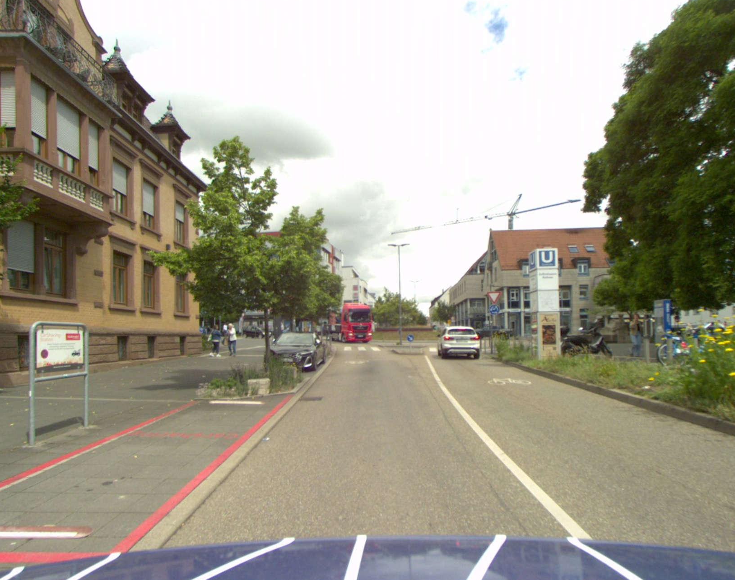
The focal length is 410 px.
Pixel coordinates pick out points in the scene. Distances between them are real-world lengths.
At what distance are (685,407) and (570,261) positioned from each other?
5835 cm

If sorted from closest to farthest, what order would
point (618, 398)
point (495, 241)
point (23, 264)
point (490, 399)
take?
point (618, 398) < point (490, 399) < point (23, 264) < point (495, 241)

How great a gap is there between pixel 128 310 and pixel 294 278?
29.2ft

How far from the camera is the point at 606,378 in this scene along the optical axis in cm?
892

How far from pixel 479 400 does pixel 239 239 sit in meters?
7.64

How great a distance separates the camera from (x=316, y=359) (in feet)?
49.6

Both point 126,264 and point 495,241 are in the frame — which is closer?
point 126,264

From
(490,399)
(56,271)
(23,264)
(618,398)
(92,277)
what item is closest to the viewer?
(618,398)

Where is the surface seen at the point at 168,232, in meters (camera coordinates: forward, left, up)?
(18.91, 9.05, 2.53)

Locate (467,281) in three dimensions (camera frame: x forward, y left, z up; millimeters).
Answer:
(76132, -18477, 1307)

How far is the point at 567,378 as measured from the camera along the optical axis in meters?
10.3

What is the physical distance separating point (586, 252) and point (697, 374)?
60675 mm

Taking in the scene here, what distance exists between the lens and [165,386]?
37.2 feet

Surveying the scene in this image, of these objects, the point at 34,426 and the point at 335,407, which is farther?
the point at 335,407

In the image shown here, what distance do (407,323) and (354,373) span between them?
32.6 meters

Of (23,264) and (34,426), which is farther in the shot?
(23,264)

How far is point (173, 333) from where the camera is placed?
18563 millimetres

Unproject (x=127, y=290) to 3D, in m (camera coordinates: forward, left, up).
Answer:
(15.70, 9.16, -0.08)

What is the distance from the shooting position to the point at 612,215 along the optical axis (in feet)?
61.3

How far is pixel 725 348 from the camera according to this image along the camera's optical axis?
5.97 meters

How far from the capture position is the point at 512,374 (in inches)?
534

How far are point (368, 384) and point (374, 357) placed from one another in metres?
9.56

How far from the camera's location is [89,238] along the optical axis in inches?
505
